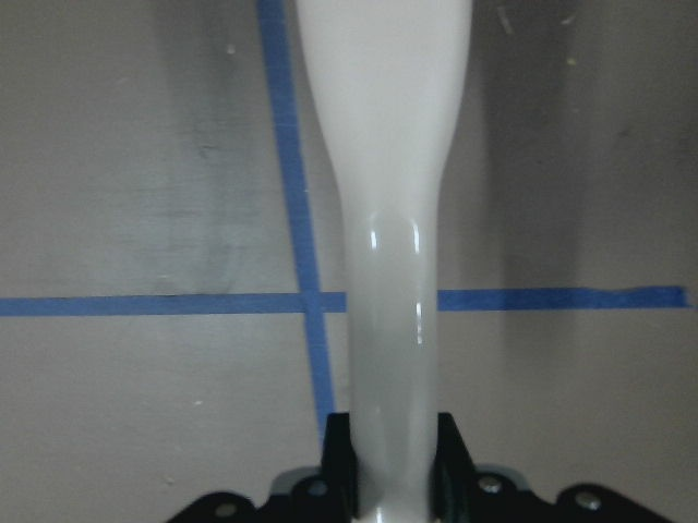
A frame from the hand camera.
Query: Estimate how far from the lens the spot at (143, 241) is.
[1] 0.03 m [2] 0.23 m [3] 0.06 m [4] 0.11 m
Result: 2
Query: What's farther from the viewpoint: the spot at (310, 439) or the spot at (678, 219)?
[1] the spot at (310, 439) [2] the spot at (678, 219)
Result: 1
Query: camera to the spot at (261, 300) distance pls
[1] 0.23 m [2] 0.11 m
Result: 1
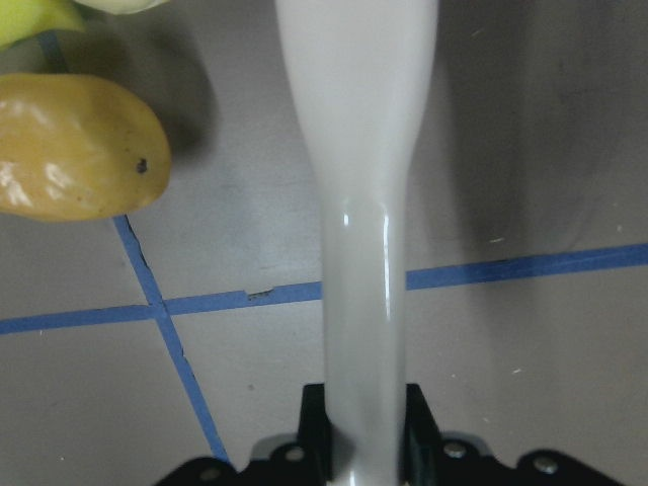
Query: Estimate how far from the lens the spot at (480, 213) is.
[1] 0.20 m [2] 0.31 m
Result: 1
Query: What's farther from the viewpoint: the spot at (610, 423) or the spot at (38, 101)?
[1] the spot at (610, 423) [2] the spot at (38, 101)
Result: 1
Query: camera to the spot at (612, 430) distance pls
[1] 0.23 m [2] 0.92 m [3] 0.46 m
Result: 1
